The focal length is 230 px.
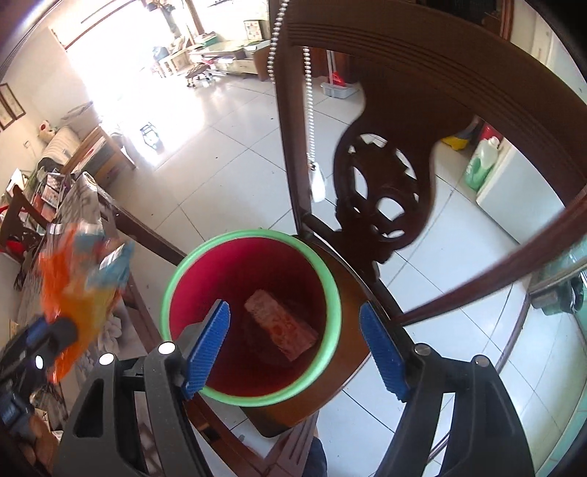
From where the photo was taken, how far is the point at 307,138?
37.6 centimetres

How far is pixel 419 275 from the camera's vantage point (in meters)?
0.89

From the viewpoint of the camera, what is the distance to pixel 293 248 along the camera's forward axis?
305 millimetres

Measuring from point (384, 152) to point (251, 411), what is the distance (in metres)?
0.57

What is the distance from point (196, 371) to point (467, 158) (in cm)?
172.3

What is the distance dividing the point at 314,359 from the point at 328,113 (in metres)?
1.64

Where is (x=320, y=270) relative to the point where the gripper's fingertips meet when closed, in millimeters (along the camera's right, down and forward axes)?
(32, -8, 147)

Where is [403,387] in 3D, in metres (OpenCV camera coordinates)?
(0.039, 0.049, 0.061)

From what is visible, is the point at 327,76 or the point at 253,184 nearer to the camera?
the point at 253,184

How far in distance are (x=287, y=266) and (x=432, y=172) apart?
0.26m

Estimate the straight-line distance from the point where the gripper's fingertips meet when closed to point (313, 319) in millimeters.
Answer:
332

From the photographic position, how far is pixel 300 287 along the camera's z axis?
42.8cm

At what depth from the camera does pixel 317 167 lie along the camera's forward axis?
46.8 cm

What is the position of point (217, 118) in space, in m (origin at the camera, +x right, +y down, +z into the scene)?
(-0.672, -1.136, 1.676)

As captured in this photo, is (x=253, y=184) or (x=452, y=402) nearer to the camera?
(x=452, y=402)

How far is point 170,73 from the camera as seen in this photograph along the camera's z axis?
2.86 metres

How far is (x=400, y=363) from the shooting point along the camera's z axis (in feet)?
0.22

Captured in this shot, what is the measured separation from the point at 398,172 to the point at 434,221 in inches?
37.56

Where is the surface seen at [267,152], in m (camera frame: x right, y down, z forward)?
(-0.170, -0.606, 1.345)

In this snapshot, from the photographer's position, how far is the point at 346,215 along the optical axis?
1.247ft

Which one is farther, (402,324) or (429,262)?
(429,262)

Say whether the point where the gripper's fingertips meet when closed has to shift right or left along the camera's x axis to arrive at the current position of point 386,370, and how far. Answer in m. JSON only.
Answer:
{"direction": "right", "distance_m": 0.037}

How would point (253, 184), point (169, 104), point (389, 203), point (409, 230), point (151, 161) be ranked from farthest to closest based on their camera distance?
point (169, 104)
point (151, 161)
point (253, 184)
point (389, 203)
point (409, 230)

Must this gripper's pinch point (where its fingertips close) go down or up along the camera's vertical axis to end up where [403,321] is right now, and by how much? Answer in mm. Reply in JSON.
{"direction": "down", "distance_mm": 96}

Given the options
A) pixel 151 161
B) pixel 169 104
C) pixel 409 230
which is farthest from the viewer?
pixel 169 104

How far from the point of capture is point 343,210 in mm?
378

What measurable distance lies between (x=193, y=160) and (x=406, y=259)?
153.8 cm
